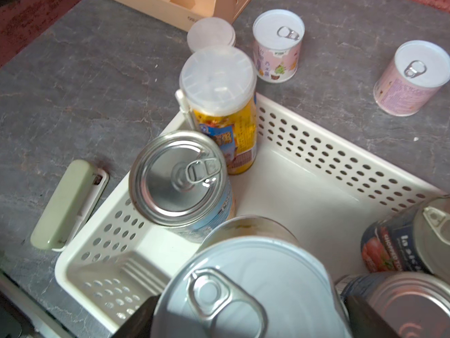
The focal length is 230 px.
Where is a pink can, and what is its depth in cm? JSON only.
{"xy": [420, 70], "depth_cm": 30.4}
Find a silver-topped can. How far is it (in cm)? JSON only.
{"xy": [180, 187], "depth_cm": 20.1}
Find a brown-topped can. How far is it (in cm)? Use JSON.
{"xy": [447, 238], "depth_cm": 18.2}
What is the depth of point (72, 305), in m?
0.267
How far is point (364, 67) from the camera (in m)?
0.384
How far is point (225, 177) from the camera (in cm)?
20.1
